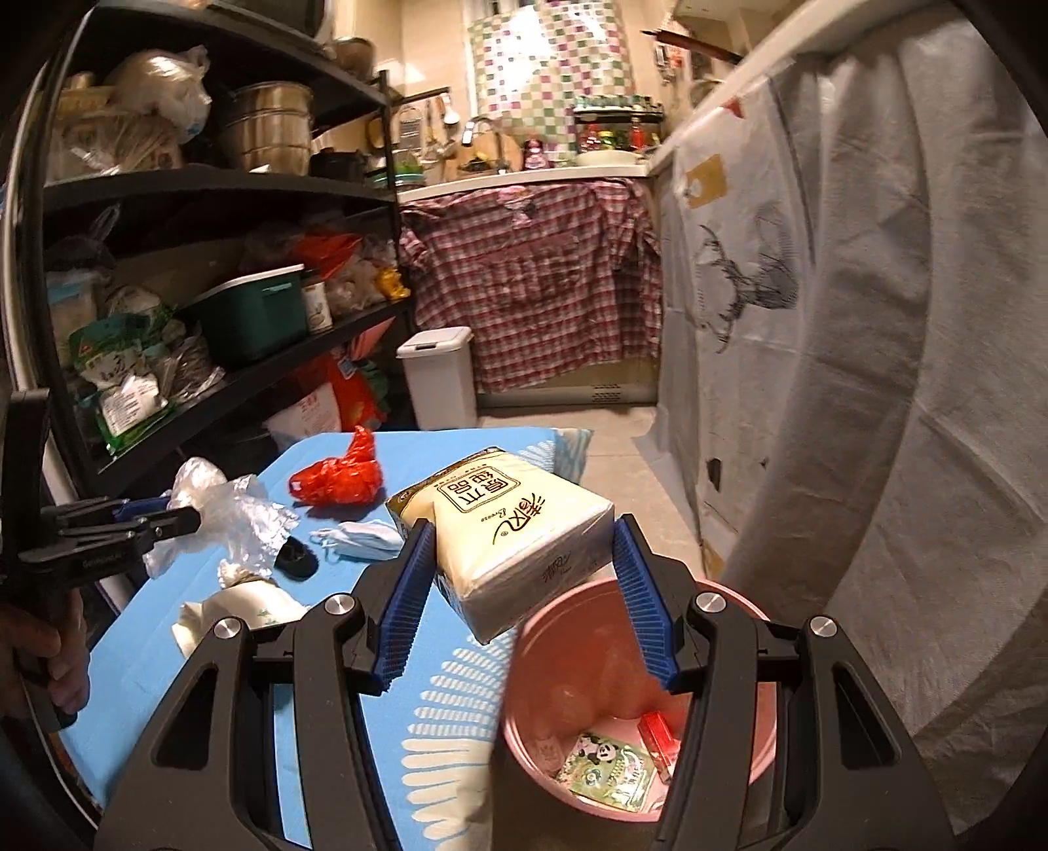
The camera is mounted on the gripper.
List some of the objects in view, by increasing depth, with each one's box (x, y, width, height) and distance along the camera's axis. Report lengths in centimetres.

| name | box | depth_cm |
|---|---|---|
| clear plastic bag | [143, 458, 156, 130] | 20.1 |
| black plastic object | [274, 537, 44, 43] | 34.7 |
| blue face mask | [310, 520, 93, 42] | 36.5 |
| pink trash bin | [503, 579, 274, 243] | 38.6 |
| red plastic bag | [288, 427, 95, 79] | 44.2 |
| green plastic container | [179, 264, 129, 105] | 59.2 |
| stainless steel pot | [231, 145, 81, 30] | 65.9 |
| red plastic bag | [296, 347, 90, 85] | 104.5 |
| white trash can | [397, 327, 80, 104] | 113.6 |
| plaid shirt | [401, 180, 261, 212] | 119.7 |

